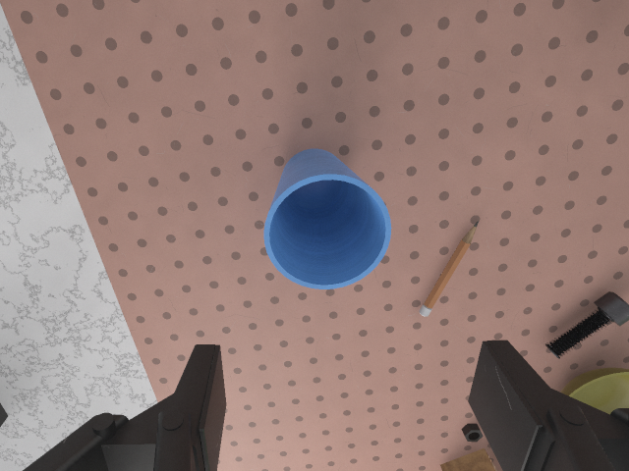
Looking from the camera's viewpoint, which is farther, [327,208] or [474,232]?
[474,232]

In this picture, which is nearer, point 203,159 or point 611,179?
point 203,159

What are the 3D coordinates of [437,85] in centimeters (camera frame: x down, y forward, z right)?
(-10.1, 29.2, 8.2)

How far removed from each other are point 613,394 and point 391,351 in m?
0.220

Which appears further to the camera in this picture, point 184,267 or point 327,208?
point 184,267

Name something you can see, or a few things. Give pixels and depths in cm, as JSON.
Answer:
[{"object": "pencil", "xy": [447, 272], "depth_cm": 34.7}, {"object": "cup", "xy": [325, 223], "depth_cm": 29.7}, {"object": "nut", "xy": [472, 432], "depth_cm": 42.7}, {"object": "bolt", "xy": [591, 324], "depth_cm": 36.8}, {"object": "bowl", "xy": [618, 390], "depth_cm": 42.2}]

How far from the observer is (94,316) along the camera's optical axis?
1.364m

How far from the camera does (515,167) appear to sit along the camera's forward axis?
1.056ft

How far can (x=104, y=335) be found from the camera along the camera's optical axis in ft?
4.588

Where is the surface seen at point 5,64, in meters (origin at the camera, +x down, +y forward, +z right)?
(-0.443, 1.022, -0.797)

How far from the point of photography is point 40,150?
3.675 feet

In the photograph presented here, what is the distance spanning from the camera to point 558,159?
12.68 inches

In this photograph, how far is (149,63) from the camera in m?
0.269

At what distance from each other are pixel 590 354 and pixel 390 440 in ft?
0.662

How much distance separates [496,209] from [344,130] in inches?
5.29

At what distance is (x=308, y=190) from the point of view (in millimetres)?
312

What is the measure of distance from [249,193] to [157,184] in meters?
0.068

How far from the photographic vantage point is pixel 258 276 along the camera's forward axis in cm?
34.4
